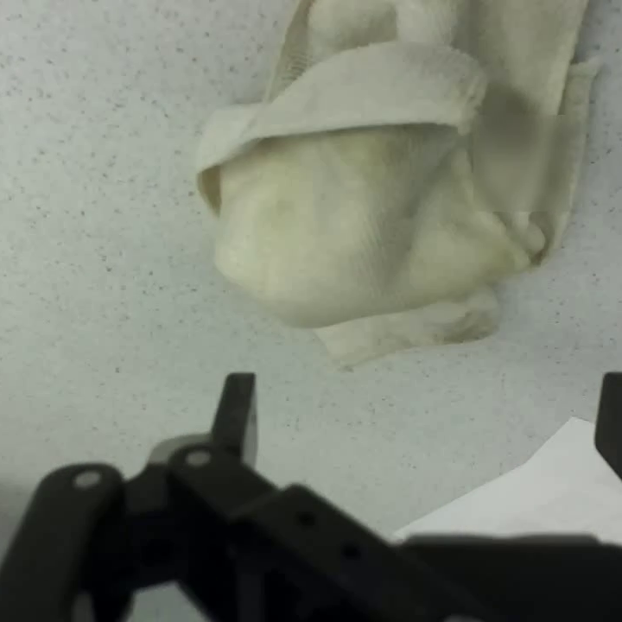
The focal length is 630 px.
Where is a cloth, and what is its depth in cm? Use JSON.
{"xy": [350, 225], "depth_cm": 22.0}
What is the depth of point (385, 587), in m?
0.076
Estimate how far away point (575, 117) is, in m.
0.244
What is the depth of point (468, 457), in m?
0.422
